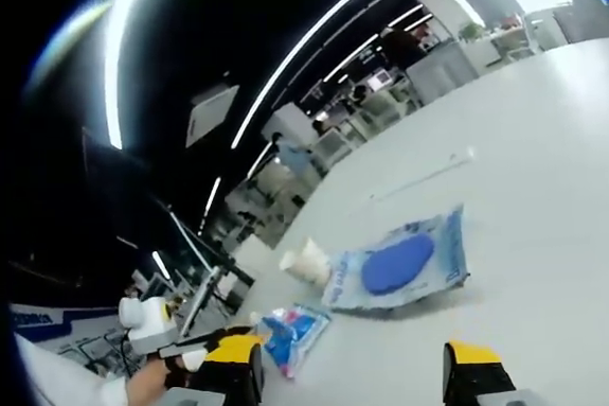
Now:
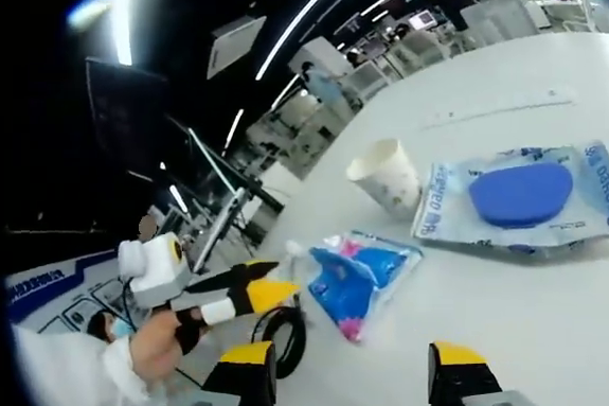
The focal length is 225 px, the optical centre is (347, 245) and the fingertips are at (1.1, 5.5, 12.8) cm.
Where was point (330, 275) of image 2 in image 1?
[277, 336]
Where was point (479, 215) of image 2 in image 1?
[364, 287]
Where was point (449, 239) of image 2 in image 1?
[343, 306]
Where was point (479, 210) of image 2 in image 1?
[364, 283]
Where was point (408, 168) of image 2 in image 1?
[321, 257]
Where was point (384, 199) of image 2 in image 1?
[305, 282]
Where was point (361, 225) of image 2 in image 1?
[301, 298]
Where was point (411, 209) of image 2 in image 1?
[323, 286]
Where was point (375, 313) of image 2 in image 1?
[299, 360]
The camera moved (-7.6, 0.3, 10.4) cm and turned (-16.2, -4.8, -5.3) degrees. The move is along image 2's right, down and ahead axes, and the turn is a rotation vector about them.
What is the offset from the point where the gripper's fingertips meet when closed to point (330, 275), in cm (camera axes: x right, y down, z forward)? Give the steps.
Match in image 1: (277, 336)
Lens distortion: too large to triangulate
Depth ≈ 28.0 cm
Right of the camera = (x - centre x) * depth / focal length = (330 - 347) * 28.0 / 225 = -2.1 cm
Down from the camera = (y - centre y) * depth / focal length = (275 - 245) * 28.0 / 225 = 3.7 cm
From the fingertips = (right, down, depth) - fingertips = (-2.1, 3.7, 28.0) - (1.1, 5.5, 12.8) = (-3.2, -1.8, 15.2) cm
If I closed now, would that point be between the fingertips? no
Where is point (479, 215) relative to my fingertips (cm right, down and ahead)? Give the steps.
Match in image 1: (364, 287)
Lens distortion: too large to triangulate
Depth ≈ 18.0 cm
Right of the camera ≈ 12.2 cm
Down from the camera ≈ -2.7 cm
From the fingertips = (right, down, depth) - fingertips = (12.2, -2.7, 18.0) - (1.1, 5.5, 12.8) = (11.1, -8.2, 5.2) cm
If I closed now, would that point be between the fingertips? no
